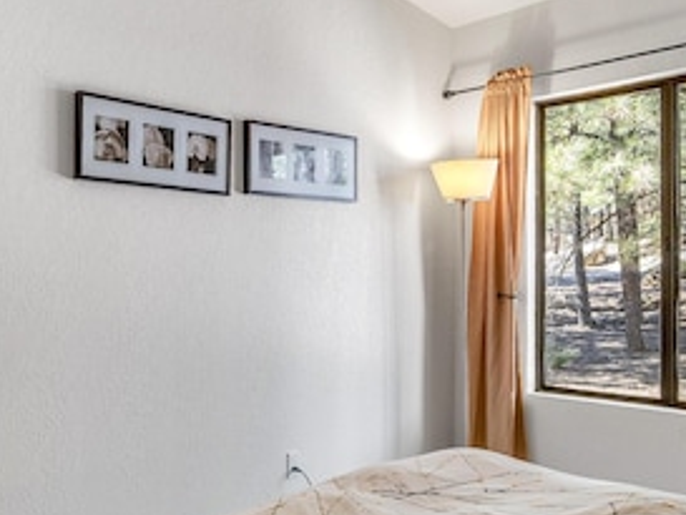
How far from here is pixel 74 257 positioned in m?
2.69

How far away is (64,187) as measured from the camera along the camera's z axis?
8.73 feet

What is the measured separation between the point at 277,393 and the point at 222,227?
2.45 feet

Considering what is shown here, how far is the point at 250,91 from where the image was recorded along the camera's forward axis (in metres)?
3.35

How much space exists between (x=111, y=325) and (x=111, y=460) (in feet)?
1.59

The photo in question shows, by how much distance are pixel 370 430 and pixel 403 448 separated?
0.85 ft

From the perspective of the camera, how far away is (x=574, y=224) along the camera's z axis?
13.4 ft

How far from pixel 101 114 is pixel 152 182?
1.05ft

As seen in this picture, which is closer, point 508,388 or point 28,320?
point 28,320

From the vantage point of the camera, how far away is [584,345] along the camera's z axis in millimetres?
4051

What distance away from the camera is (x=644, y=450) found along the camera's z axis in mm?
3774

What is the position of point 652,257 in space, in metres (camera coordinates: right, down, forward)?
(1.27, 0.00, 3.87)

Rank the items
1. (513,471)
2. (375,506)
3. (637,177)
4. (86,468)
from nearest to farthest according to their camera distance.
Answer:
1. (375,506)
2. (513,471)
3. (86,468)
4. (637,177)

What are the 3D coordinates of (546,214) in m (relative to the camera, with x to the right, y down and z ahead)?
(0.91, -0.20, 4.16)

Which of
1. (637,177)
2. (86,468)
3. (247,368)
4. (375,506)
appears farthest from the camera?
(637,177)

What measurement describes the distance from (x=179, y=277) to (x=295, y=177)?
74cm

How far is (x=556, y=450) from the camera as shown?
4015 mm

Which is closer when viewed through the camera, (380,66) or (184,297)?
(184,297)

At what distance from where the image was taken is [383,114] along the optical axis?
13.2ft

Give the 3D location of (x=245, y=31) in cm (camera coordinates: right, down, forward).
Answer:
(-40, -91, 333)

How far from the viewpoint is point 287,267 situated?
352 centimetres

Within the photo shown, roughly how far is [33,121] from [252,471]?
1.65m

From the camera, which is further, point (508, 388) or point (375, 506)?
point (508, 388)
